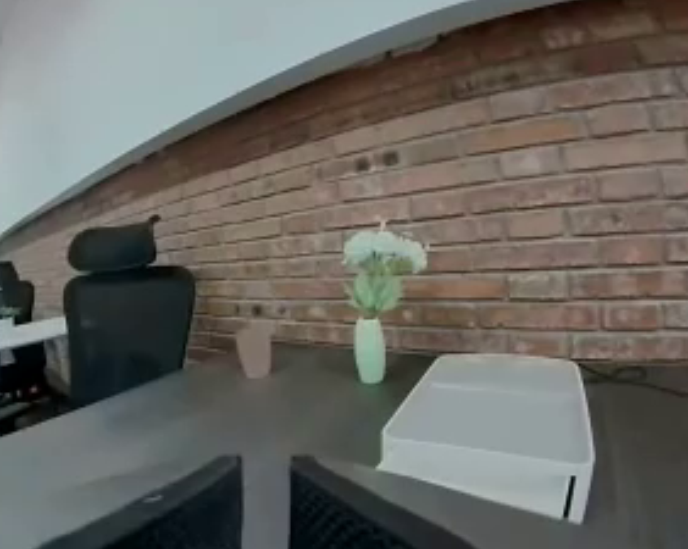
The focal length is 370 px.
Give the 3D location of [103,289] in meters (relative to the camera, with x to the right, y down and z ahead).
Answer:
(-0.749, 0.047, 1.000)

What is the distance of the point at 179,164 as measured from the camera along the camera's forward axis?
47.20 inches

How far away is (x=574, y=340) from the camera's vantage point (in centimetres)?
69.9

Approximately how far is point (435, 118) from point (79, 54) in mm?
1609

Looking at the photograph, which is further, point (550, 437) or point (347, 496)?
point (550, 437)

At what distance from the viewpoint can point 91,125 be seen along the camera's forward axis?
125.3 centimetres

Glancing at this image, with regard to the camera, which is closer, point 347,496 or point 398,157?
point 347,496

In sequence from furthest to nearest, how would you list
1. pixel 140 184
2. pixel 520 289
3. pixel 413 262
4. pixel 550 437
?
pixel 140 184
pixel 520 289
pixel 413 262
pixel 550 437

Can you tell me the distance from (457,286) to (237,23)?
842 mm

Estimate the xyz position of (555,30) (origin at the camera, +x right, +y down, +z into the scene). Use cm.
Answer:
(43.1, -46.9, 62.1)

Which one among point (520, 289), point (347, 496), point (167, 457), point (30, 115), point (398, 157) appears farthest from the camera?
point (30, 115)

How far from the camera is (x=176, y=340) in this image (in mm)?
942

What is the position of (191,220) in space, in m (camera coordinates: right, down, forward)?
(-0.530, -0.192, 1.208)

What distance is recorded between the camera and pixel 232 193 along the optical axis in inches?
42.94

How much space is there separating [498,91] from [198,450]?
0.854m

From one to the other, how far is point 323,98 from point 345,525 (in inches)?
37.63

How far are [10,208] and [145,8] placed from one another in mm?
2179

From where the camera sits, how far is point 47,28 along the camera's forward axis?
1444 millimetres

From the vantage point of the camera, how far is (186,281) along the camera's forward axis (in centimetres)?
96.2

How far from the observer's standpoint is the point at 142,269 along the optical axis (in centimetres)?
100.2

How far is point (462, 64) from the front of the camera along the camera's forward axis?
72.0cm

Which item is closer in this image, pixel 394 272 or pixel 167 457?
pixel 167 457

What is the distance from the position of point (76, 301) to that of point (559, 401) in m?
1.279
